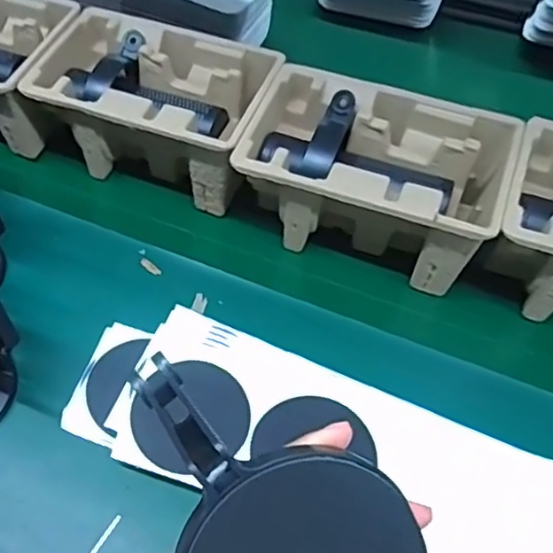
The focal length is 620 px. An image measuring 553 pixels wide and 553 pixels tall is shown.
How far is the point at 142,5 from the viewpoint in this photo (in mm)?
721

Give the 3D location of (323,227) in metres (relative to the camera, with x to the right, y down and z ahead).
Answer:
(0.044, -0.048, 0.645)

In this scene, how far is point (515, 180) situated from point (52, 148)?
477 mm

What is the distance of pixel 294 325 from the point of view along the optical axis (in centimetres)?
57.8

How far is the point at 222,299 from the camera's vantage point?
0.579 metres

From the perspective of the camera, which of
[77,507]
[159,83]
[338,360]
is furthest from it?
[159,83]

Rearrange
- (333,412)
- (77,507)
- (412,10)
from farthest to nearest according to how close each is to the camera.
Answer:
(412,10) → (333,412) → (77,507)

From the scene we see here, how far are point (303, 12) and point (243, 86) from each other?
0.298m

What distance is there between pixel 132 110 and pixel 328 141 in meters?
0.182

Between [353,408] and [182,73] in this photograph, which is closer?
[353,408]

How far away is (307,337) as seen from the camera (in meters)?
0.575

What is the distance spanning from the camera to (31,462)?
47.3 centimetres

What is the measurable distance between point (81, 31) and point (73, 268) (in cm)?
25.4

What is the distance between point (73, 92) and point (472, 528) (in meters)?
0.521

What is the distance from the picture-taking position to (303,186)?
0.535 meters

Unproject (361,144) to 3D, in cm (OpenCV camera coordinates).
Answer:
(7.7, -12.3, 61.3)

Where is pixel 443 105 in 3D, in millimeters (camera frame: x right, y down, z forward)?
(148, -153, 605)

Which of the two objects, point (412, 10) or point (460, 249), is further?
point (412, 10)

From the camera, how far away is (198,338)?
53.7 cm

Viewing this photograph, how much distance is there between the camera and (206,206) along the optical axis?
2.106 feet

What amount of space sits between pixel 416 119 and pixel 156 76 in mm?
261

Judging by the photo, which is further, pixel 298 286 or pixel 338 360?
pixel 298 286

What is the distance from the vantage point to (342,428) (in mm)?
253
